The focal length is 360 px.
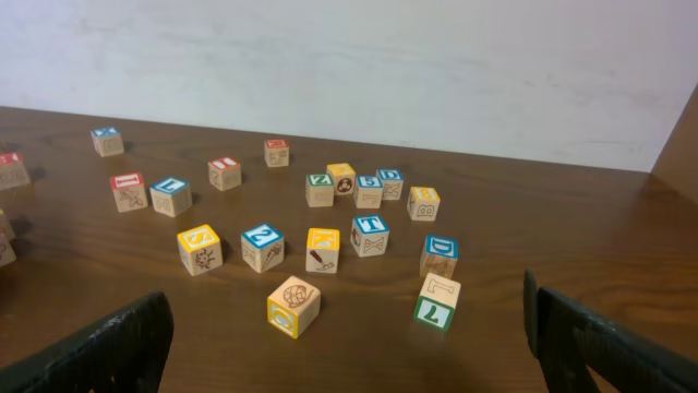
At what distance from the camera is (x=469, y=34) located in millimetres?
527

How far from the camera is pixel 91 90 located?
1.898ft

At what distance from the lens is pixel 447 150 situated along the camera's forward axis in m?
0.62

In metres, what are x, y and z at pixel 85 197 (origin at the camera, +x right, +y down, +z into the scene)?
(-0.300, 0.002, 0.405)

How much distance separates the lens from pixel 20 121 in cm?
55.4

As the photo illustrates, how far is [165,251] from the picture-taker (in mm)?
344

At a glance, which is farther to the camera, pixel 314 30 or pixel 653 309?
pixel 314 30

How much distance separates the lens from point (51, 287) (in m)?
0.29

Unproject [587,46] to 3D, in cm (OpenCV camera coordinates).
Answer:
(36.7, -22.6, 53.3)

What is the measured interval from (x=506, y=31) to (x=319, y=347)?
51.2 cm

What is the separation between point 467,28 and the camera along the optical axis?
523 millimetres

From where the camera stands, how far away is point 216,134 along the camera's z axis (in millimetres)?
585

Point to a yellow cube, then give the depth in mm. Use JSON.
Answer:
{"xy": [293, 305], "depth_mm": 267}

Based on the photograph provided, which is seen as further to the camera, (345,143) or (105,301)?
(345,143)

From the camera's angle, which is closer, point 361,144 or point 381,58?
point 381,58

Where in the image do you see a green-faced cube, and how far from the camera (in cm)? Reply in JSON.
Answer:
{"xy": [436, 304], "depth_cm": 28.8}

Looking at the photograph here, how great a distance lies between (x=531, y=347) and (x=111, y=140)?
21.67 inches

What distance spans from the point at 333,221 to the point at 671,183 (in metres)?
0.60

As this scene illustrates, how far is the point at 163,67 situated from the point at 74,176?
22.2 centimetres
